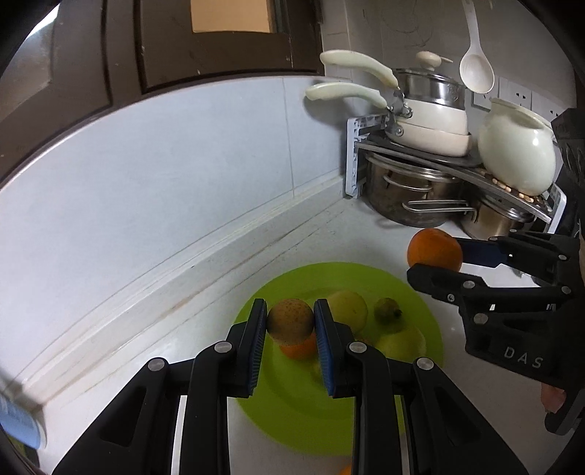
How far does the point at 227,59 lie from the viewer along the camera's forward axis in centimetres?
23.2

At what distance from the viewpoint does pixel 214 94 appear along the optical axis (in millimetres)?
199

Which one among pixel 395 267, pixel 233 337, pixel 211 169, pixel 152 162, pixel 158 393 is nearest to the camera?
pixel 158 393

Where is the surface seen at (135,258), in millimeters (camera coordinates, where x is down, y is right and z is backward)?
(13, -179, -215)

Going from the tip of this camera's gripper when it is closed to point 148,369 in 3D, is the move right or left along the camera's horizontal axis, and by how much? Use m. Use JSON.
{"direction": "left", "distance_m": 0.045}

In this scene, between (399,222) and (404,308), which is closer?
(404,308)

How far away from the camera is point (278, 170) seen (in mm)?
320

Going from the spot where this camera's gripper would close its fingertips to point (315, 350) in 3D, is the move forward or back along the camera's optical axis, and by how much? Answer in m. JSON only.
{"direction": "forward", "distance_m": 0.063}

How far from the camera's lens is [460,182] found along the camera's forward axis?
313 mm

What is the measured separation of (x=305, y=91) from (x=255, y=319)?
0.333m

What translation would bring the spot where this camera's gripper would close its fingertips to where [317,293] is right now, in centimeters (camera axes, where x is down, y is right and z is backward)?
(2.0, 3.2, -12.9)

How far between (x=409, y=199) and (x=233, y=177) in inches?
10.60

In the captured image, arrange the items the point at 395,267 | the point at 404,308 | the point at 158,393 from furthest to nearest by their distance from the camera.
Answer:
1. the point at 395,267
2. the point at 404,308
3. the point at 158,393

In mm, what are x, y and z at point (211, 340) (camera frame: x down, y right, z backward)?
(106, -89, -229)

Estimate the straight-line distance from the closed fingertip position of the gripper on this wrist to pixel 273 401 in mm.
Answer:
107

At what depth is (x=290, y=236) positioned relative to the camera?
36.6 centimetres

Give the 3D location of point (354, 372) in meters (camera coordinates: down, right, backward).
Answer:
(0.040, 0.021, -0.062)

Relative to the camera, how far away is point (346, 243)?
13.41 inches

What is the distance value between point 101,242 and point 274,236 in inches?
9.70

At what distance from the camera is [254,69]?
0.270 m

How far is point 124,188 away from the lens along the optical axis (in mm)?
177

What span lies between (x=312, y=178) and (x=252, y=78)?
207 mm

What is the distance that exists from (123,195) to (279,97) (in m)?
0.233

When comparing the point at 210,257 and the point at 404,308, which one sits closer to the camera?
the point at 404,308

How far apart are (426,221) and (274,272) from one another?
27.7 cm

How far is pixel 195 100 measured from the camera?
188mm

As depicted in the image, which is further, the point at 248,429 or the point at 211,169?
the point at 211,169
